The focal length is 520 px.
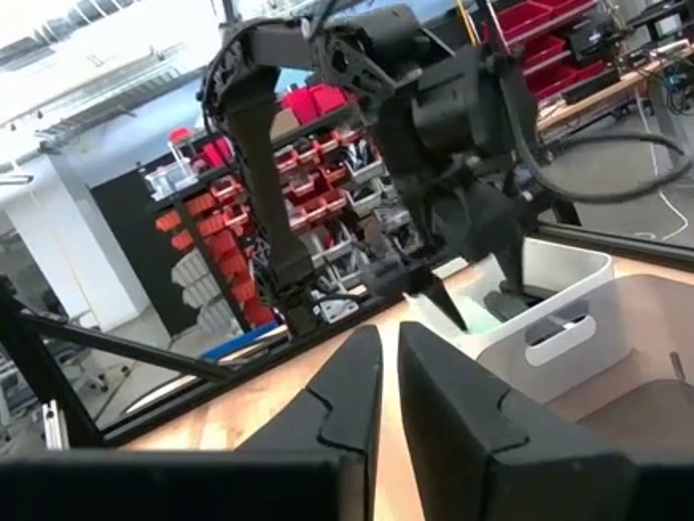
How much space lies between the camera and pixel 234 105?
583 millimetres

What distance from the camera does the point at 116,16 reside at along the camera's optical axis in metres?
3.925

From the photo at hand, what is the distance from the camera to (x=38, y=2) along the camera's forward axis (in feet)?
11.644

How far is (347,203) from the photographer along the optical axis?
7.951 feet

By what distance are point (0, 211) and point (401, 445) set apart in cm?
520.2

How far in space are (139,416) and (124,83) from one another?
14.605 ft

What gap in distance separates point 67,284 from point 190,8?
2.676m

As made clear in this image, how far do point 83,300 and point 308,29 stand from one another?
16.125ft

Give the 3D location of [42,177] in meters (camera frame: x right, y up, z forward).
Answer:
(-2.776, 0.754, 4.583)

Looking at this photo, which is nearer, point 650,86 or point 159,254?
point 650,86

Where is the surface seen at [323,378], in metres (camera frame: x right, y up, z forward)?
(-0.004, -0.018, 0.078)

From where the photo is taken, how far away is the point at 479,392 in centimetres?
7.2

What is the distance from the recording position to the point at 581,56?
3419mm

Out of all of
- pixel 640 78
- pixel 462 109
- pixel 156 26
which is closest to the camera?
pixel 462 109

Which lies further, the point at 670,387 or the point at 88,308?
the point at 88,308

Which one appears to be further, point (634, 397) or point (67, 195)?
point (67, 195)

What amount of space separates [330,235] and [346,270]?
0.604 ft

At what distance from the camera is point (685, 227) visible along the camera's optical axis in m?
2.521

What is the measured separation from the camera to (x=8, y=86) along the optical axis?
402.8 centimetres

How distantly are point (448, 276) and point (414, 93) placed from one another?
0.259 m

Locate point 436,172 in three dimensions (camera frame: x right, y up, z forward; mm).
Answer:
(72, 70, 413)

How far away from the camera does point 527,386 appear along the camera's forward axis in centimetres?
37.4

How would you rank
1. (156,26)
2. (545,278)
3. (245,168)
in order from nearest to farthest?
(545,278) → (245,168) → (156,26)
